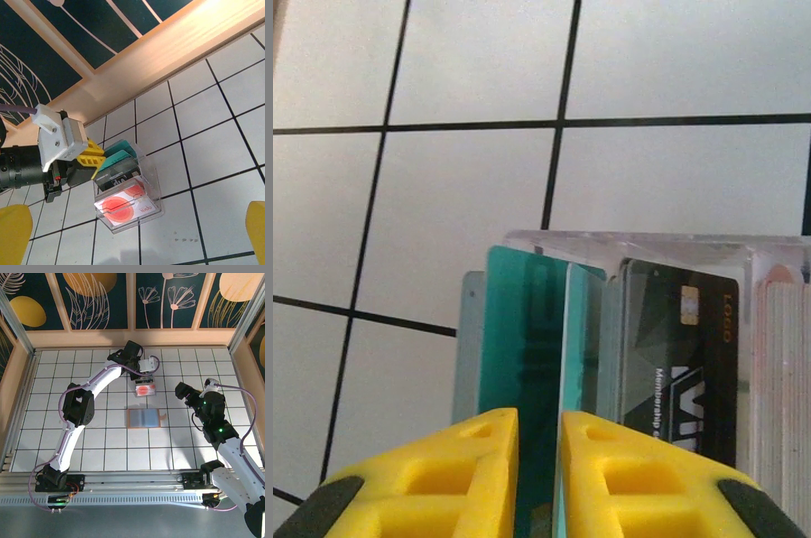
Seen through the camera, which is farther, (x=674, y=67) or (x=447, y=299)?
(x=447, y=299)

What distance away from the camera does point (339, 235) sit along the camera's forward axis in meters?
0.236

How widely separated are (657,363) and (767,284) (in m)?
0.034

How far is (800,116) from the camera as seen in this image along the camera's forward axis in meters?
0.164

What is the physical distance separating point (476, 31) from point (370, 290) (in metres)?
0.142

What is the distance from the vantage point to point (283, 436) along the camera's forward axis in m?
0.232

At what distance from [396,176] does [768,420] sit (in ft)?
0.645

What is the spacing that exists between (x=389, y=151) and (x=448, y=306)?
92mm

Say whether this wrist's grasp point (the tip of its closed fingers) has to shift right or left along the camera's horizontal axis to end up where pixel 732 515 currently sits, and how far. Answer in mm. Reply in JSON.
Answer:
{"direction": "right", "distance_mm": 25}

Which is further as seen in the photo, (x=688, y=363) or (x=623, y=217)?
(x=623, y=217)

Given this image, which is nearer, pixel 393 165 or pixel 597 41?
pixel 597 41

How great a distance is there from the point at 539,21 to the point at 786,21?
10.5 centimetres

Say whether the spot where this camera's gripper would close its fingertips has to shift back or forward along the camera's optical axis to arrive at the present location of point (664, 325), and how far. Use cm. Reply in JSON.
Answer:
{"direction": "forward", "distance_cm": 2.3}

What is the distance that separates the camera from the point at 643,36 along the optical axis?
190 mm

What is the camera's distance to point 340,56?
0.835ft

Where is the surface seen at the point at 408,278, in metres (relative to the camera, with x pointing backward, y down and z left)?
(-0.217, 0.005, 0.066)

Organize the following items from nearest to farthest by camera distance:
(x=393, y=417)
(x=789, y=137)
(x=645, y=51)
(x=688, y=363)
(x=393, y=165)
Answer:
(x=688, y=363) → (x=789, y=137) → (x=645, y=51) → (x=393, y=417) → (x=393, y=165)

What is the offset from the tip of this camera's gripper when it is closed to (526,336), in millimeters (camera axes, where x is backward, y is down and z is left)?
(-16, -18, 3)

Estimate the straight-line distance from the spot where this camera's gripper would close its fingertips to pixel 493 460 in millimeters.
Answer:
26

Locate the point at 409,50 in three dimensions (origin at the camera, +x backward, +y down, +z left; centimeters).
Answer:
(-23.6, -11.7, 7.2)

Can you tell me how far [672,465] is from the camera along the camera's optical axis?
0.069 meters

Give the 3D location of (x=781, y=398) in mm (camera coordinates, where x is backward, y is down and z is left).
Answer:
(-106, 31, -57)

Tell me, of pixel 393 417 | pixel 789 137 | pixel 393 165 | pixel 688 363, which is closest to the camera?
pixel 688 363

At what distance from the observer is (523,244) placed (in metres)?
0.187

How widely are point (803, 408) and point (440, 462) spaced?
0.084m

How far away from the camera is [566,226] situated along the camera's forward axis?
0.627ft

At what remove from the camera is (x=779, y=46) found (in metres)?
0.170
